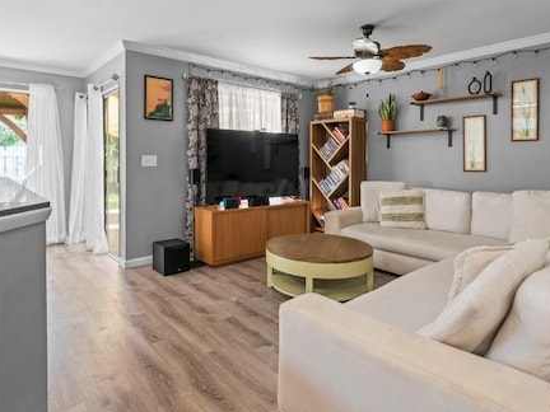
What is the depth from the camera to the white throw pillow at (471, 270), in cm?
145.5
